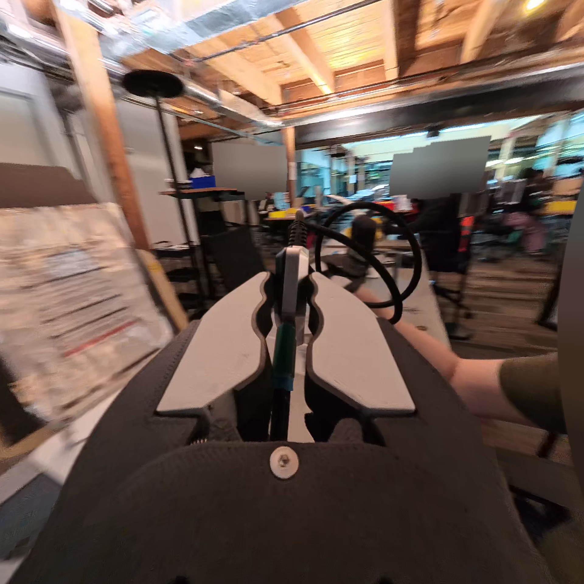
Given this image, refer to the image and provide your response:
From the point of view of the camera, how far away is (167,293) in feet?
1.81

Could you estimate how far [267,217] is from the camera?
15.929ft

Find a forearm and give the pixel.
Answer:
(442,363)

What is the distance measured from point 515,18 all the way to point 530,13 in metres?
0.17

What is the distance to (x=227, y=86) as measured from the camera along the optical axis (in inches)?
194.95

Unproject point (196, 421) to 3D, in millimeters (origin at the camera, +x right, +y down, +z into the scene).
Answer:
(-24, 32, 62)

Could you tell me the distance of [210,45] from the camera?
3598 mm

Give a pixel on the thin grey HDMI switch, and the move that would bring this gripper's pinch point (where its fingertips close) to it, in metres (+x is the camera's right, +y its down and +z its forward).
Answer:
(292, 297), offset (0.001, 0.012, -0.019)

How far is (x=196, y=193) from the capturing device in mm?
2444

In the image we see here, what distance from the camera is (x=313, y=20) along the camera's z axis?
263.6 cm

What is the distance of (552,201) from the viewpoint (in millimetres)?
3467

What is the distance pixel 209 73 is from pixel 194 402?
20.125 ft

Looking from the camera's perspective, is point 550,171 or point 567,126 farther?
point 567,126

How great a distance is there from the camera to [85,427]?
0.49 m

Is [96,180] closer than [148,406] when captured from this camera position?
No

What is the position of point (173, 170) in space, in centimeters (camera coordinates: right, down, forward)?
(-90.1, -92.4, 185.9)

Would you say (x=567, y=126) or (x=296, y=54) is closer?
(x=296, y=54)

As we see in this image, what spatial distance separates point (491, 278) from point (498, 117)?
414.8 cm

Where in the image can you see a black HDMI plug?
(297, 232)

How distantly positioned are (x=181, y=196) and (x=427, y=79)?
566.8cm
